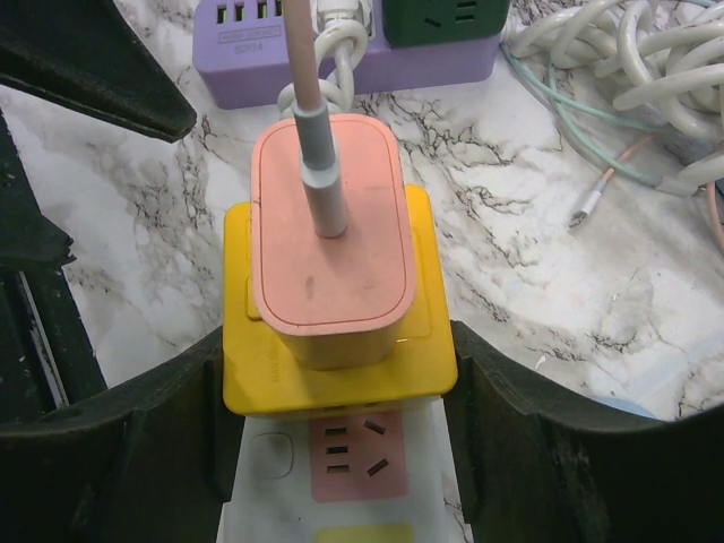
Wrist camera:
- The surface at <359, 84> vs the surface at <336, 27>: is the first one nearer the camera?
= No
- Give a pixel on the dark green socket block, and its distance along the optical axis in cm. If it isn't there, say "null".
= <436, 23>, 19.8 centimetres
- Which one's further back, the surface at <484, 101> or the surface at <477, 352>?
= surface at <484, 101>
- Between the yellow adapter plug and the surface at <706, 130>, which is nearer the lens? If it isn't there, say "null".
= yellow adapter plug
